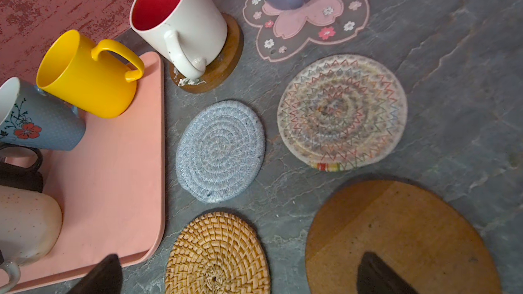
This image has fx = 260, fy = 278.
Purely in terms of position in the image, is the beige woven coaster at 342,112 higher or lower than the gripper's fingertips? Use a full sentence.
In the image, the beige woven coaster at 342,112 appears higher than the gripper's fingertips.
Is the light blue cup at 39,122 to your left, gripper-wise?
Yes.
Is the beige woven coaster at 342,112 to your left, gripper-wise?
No.
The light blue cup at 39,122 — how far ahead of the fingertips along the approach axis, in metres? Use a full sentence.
Projected onto the approach axis, the distance from the fingertips to the light blue cup at 39,122 comes to 0.255 metres.
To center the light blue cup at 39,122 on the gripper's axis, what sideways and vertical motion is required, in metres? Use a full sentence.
To center the light blue cup at 39,122 on the tool axis, the gripper moves 0.262 metres to the left and 0.071 metres down.
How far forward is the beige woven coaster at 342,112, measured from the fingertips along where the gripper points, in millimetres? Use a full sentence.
The gripper's remaining advance to be level with the beige woven coaster at 342,112 is 143 millimetres.
